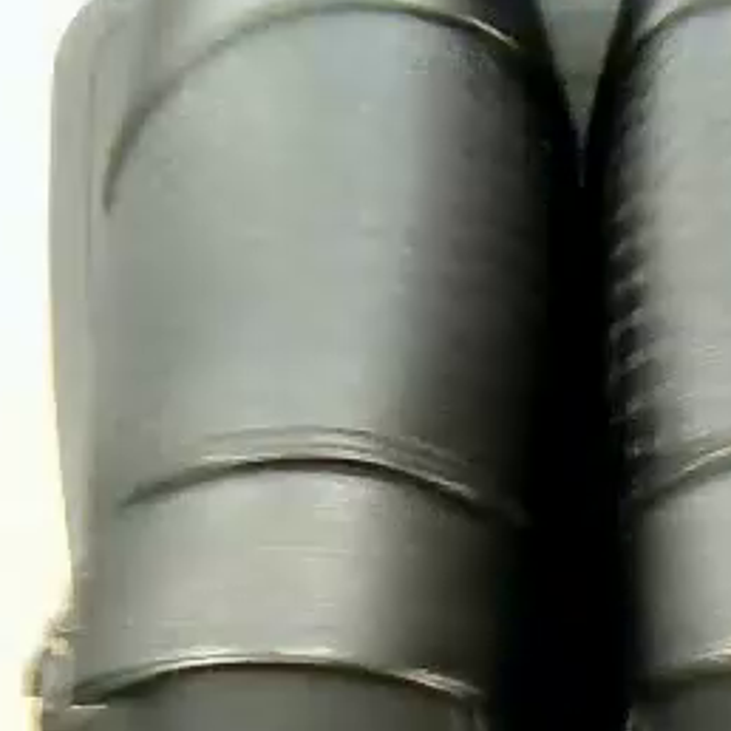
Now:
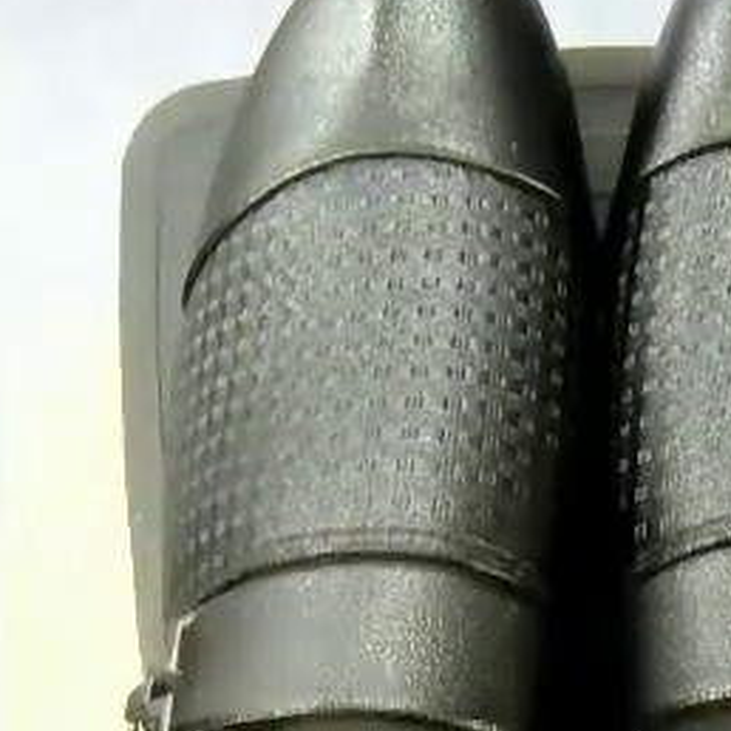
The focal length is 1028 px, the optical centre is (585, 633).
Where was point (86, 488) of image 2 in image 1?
[32, 445]
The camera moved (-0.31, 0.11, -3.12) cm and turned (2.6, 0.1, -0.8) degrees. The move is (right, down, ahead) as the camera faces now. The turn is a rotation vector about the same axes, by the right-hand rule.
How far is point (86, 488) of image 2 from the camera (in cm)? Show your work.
Match in image 1: (32, 445)
Lens distortion: too large to triangulate
Depth ≈ 32.1 cm
